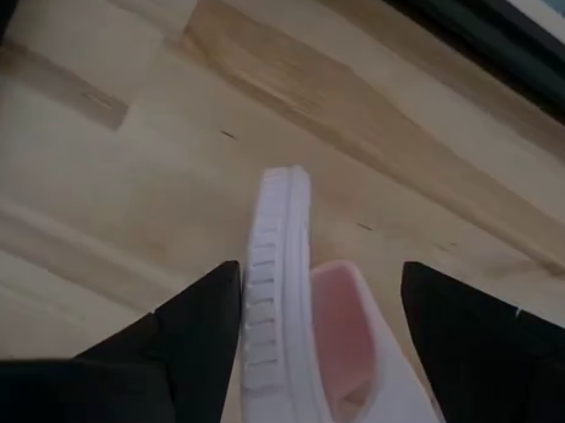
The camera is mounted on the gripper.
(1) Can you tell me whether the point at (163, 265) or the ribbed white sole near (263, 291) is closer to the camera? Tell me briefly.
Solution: The ribbed white sole near (263, 291) is closer.
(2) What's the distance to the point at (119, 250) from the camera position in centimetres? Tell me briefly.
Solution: Around 18.2 centimetres.
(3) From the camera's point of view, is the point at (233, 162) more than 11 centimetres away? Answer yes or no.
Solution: yes
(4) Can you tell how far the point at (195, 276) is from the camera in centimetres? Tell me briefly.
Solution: Approximately 19.0 centimetres.
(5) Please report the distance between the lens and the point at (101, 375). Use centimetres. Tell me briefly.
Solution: It's 4.2 centimetres away.
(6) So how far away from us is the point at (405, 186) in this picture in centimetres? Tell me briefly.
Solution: Somewhere near 19.8 centimetres.
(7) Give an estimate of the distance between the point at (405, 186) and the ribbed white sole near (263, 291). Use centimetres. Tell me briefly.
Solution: About 11.9 centimetres, straight-line.
